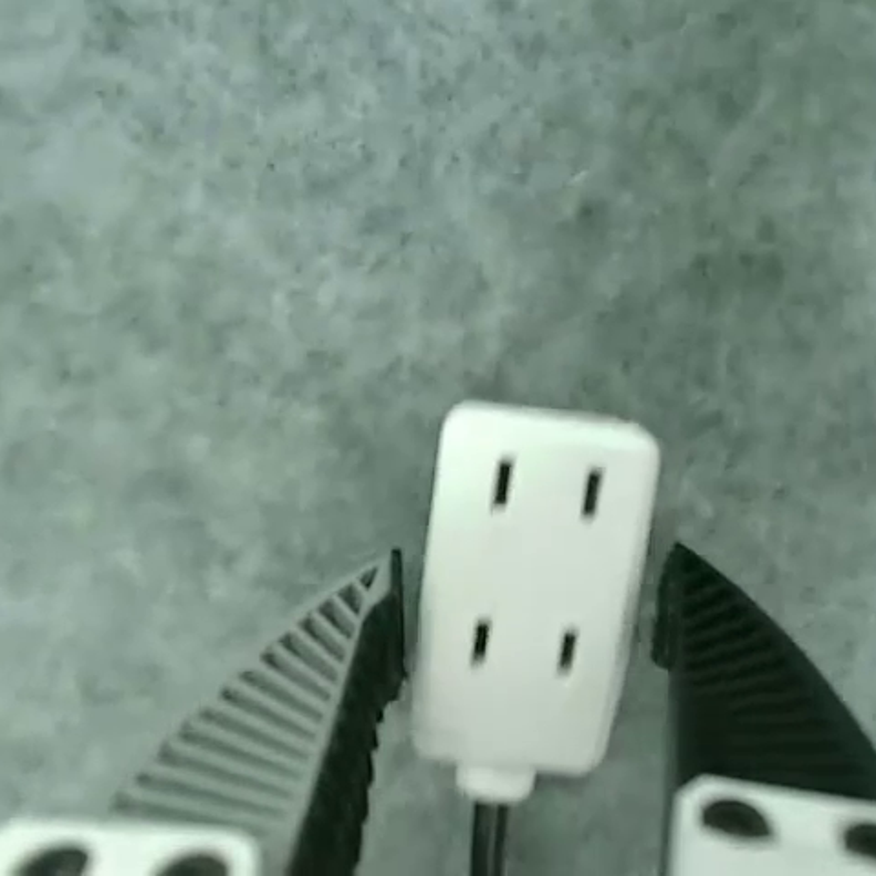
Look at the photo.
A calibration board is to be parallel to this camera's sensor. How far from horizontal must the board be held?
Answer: 13 deg.
